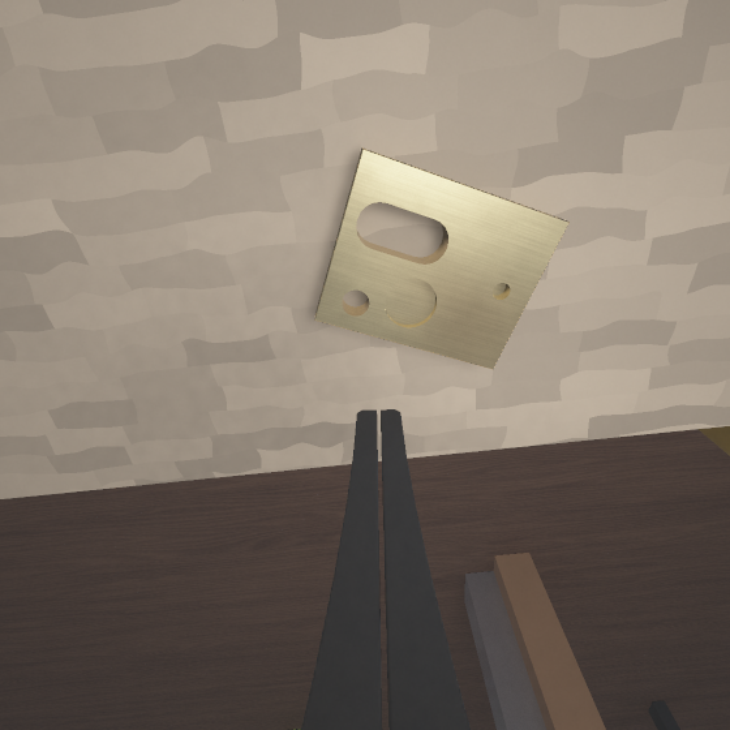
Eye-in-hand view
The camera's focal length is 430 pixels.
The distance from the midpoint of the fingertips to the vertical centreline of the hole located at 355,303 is 0.020 meters.
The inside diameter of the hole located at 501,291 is 0.011 meters.
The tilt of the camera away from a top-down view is 28°.
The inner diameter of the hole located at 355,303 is 0.016 meters.
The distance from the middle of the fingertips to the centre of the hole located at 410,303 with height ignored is 0.035 meters.
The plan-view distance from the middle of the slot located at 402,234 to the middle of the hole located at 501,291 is 0.069 meters.
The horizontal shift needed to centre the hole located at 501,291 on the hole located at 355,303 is 0.087 meters.
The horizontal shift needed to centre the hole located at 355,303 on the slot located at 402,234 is 0.048 meters.
